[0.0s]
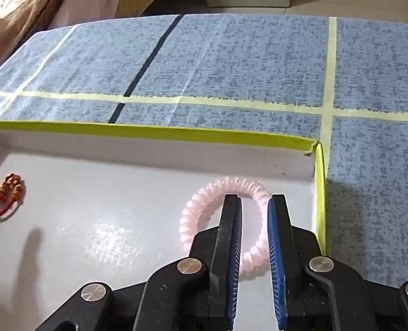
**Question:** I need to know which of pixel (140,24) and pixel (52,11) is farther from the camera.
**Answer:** Pixel (52,11)

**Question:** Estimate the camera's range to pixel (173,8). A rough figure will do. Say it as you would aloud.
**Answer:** One hundred thirty-three centimetres

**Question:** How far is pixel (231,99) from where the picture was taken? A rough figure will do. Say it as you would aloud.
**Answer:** Twenty-one centimetres

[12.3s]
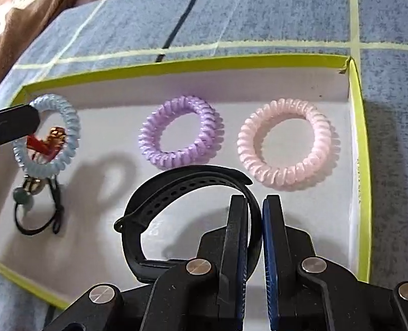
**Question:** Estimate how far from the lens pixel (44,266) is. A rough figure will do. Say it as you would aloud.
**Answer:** Eighteen centimetres

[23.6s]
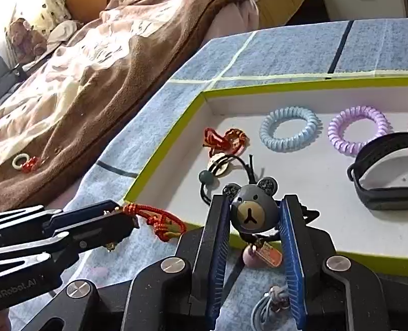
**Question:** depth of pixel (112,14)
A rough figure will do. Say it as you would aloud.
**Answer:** One hundred sixty-four centimetres

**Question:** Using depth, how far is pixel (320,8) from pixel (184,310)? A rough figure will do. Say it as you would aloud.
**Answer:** One hundred fifty-seven centimetres

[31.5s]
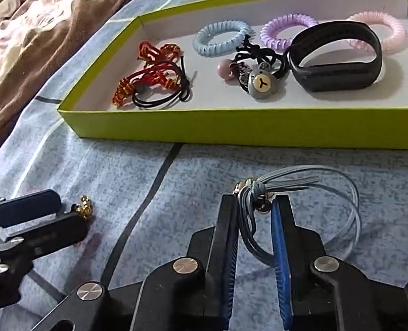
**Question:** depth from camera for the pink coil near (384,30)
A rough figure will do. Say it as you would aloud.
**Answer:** Twenty centimetres

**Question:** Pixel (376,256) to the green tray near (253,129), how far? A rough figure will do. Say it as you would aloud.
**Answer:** Nine centimetres

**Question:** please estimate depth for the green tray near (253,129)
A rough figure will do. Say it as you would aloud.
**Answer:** Seventeen centimetres

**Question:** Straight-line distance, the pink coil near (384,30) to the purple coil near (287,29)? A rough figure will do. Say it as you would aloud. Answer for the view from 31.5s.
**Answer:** Nine centimetres

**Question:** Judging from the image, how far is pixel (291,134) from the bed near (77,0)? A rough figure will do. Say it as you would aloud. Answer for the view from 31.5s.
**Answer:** Eighty-nine centimetres

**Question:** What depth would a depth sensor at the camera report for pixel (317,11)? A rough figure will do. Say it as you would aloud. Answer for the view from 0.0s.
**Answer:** One hundred eleven centimetres

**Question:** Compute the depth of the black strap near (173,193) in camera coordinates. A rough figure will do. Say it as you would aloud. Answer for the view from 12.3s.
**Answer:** Fourteen centimetres

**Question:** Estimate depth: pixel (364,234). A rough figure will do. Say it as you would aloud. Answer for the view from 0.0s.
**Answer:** Fourteen centimetres

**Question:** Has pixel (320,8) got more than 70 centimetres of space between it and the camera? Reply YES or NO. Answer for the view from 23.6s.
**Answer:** YES

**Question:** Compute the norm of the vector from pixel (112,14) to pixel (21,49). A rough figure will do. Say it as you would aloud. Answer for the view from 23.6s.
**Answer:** One hundred thirteen centimetres

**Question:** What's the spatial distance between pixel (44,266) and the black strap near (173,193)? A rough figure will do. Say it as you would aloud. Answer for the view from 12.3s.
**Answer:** Eleven centimetres

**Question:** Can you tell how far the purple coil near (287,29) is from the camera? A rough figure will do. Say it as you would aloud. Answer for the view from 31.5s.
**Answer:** Twenty-four centimetres

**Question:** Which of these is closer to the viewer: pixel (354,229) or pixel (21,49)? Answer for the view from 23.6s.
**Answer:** Pixel (354,229)

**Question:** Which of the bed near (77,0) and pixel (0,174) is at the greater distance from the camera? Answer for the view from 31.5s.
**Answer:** The bed near (77,0)

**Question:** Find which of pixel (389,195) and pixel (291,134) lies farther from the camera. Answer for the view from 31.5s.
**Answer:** Pixel (291,134)

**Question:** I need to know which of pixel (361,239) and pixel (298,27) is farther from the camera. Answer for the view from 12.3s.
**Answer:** Pixel (298,27)

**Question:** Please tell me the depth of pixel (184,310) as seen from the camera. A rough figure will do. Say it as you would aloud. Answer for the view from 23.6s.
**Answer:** Seven centimetres

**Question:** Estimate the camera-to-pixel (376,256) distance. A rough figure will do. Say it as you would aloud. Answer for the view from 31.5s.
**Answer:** Twelve centimetres

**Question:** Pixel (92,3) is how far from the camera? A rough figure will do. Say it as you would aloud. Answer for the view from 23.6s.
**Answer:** Two hundred eighteen centimetres

